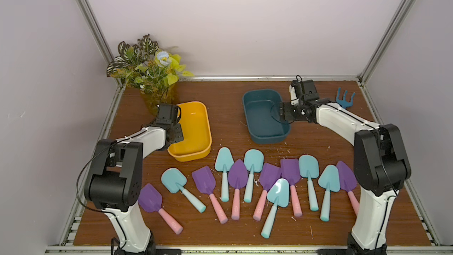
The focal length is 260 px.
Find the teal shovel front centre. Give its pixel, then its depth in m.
(279, 187), 0.883 m
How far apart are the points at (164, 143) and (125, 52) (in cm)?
46.4
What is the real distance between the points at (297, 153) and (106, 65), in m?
0.80
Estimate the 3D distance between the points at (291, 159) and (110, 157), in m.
0.64
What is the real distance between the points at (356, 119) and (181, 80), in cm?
85.3
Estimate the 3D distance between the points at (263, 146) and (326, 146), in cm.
24.3
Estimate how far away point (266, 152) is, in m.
0.98
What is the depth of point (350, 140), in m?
0.60
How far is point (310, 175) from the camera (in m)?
0.92
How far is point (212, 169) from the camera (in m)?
0.94
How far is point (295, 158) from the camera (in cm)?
94.3
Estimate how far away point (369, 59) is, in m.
1.17
